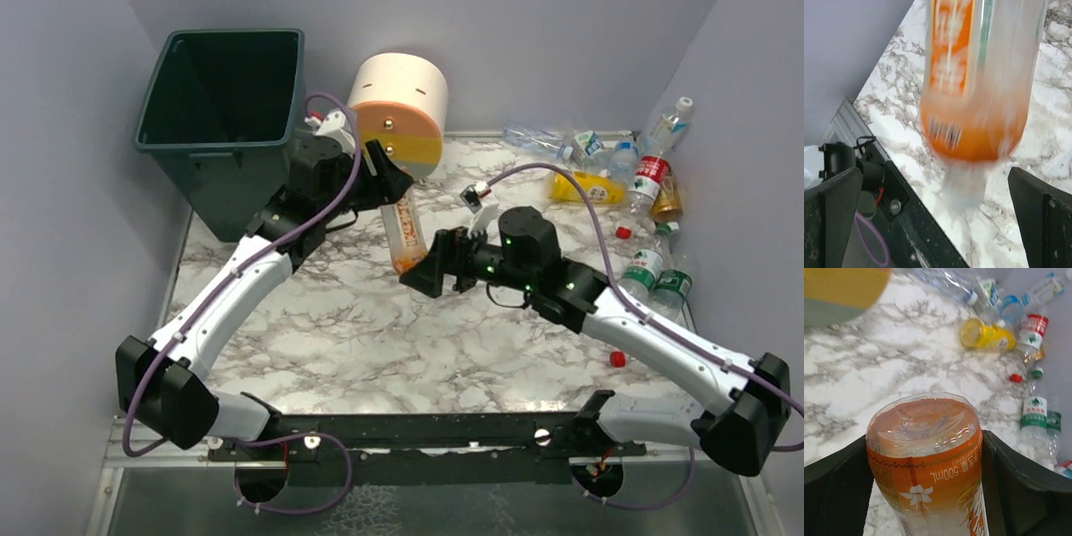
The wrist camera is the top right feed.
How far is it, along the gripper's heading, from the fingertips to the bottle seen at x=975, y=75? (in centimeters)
2.1 cm
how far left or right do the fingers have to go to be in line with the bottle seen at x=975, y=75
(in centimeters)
2.2 cm right
